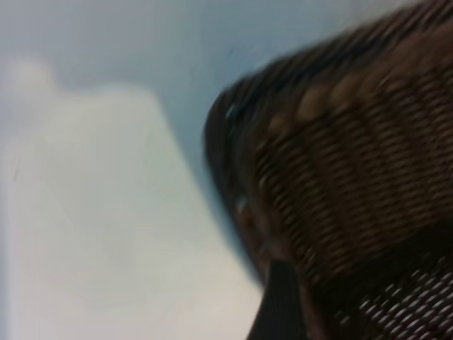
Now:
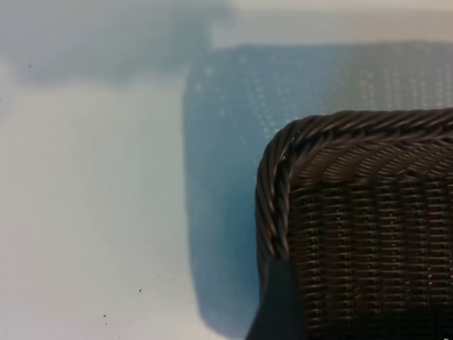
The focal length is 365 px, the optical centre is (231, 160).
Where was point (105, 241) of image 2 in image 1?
out of view
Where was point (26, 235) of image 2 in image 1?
out of view
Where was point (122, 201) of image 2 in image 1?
out of view
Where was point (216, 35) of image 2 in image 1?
out of view
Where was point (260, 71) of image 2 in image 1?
out of view
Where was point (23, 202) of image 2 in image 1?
out of view
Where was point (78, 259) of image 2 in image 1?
out of view
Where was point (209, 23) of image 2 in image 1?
out of view
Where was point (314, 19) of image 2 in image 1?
out of view
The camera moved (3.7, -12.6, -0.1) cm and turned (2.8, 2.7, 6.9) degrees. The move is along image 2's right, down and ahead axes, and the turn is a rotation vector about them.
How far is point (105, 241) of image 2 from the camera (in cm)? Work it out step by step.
In image 1: out of view, so can't triangulate
Depth by eye: about 17.9 cm
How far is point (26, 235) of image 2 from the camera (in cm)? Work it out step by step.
In image 1: out of view, so can't triangulate
Depth by eye: about 17.0 cm
